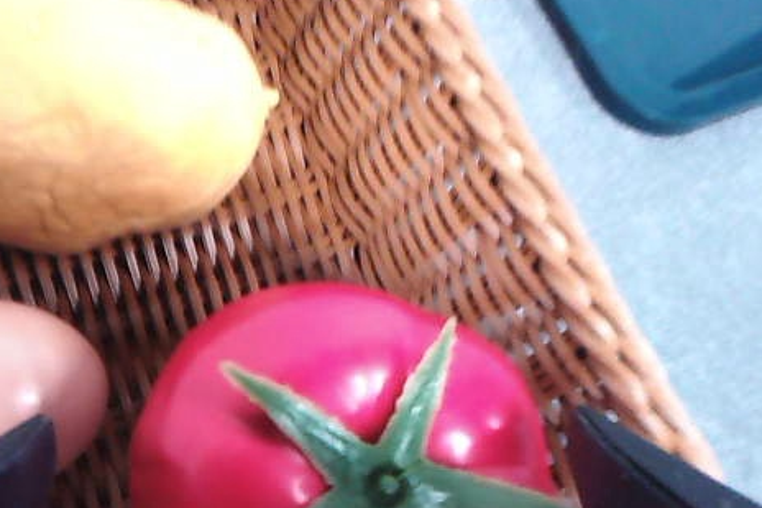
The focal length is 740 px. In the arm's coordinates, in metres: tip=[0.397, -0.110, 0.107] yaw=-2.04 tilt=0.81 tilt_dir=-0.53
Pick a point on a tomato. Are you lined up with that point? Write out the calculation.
Tomato: pixel (344, 474)
Spot straight below the gripper: (320, 431)
Offset right in the image ≈ 0.003 m
Offset up in the image ≈ -0.006 m
Image right, in the arm's axes = (cos(yaw), sin(yaw)) = (cos(-2.04), sin(-2.04)) = (-0.452, -0.892)
Image up, in the arm's axes = (-sin(yaw), cos(yaw)) = (0.892, -0.452)
Move = offset right * image right + offset up * image up = 0.003 * (-0.452, -0.892) + (-0.006) * (0.892, -0.452) = (-0.007, 0.000) m
Goal = tip + move = (0.397, -0.110) + (-0.007, 0.000) = (0.390, -0.110) m
Length of the move = sqrt((-0.007)^2 + 0.000^2) = 0.007 m
Lined up (within 0.02 m)? 0.007 < 0.02, so yes
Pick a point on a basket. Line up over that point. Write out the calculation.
Basket: pixel (434, 171)
Spot straight below the gripper: (320, 431)
Offset right in the image ≈ 0.030 m
Offset up in the image ≈ 0.070 m
Image right, in the arm's axes = (cos(yaw), sin(yaw)) = (cos(-2.04), sin(-2.04)) = (-0.452, -0.892)
Image up, in the arm's axes = (-sin(yaw), cos(yaw)) = (0.892, -0.452)
Move = offset right * image right + offset up * image up = 0.030 * (-0.452, -0.892) + 0.070 * (0.892, -0.452) = (0.049, -0.058) m
Goal = tip + move = (0.397, -0.110) + (0.049, -0.058) = (0.446, -0.168) m
Length of the move = sqrt(0.049^2 + (-0.058)^2) = 0.076 m
Lined up already (within 0.02 m)? 0.076 >= 0.02, so no
